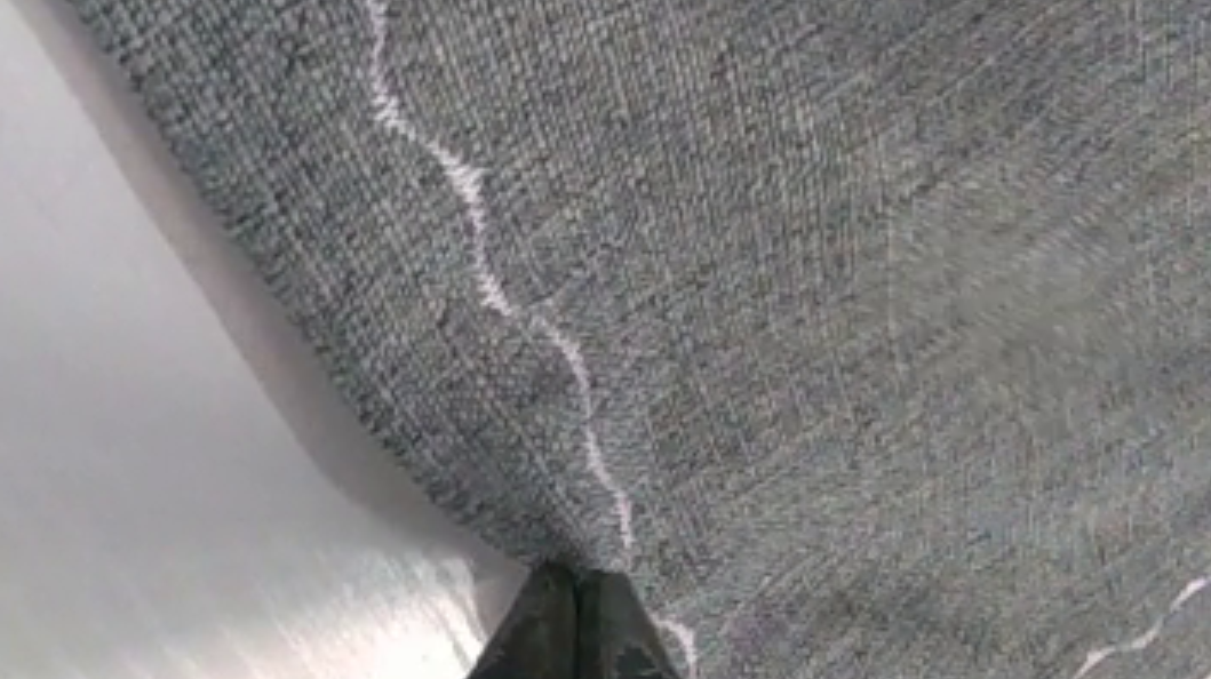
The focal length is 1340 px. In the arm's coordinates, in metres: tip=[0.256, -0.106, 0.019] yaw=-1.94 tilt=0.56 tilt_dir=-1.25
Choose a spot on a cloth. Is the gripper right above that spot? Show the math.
Cloth: pixel (941, 142)
Where the gripper would land: (538, 555)
Gap right in the image ≈ 0.051 m
Gap up in the image ≈ 0.043 m
Image right, in the arm's axes = (cos(yaw), sin(yaw)) = (cos(-1.94), sin(-1.94)) = (-0.361, -0.933)
Image up, in the arm's axes = (-sin(yaw), cos(yaw)) = (0.933, -0.361)
Move = gap right × image right + gap up × image up = 0.051 × (-0.361, -0.933) + 0.043 × (0.933, -0.361) = (0.022, -0.063) m
Target = tip + move = (0.256, -0.106) + (0.022, -0.063) = (0.278, -0.169) m
Distance to move = √(0.022² + (-0.063)²) = 0.067 m
Lined up (within 0.02 m)? 0.067 ≥ 0.02, so no
